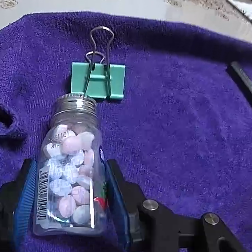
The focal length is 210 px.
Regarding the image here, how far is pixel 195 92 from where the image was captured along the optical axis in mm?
193

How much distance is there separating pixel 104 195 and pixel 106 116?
0.073m

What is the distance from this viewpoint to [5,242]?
5.6 cm

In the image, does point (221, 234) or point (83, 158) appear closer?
point (221, 234)

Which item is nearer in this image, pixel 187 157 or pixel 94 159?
pixel 94 159

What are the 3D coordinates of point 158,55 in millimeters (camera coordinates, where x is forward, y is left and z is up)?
(206, -36, 70)

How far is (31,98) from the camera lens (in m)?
0.147

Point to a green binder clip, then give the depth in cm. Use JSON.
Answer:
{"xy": [98, 80], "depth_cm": 15.6}

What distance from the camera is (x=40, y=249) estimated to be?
0.097 m

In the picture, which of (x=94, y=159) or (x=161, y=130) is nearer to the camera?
(x=94, y=159)

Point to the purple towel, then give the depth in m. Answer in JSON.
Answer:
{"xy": [176, 134], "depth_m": 0.164}

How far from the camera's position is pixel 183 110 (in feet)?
0.584

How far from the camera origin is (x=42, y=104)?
14.8 cm

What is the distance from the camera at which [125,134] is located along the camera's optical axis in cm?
15.3

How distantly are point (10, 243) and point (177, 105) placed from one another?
15.9 centimetres

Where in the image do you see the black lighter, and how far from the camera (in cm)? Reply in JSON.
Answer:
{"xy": [250, 89], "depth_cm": 20.8}

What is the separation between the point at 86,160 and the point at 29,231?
0.054m

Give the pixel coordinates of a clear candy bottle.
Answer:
(71, 168)

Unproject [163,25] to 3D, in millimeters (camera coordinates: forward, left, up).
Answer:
(190, -42, 96)

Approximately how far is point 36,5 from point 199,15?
25.7 centimetres

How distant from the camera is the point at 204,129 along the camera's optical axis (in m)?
0.174
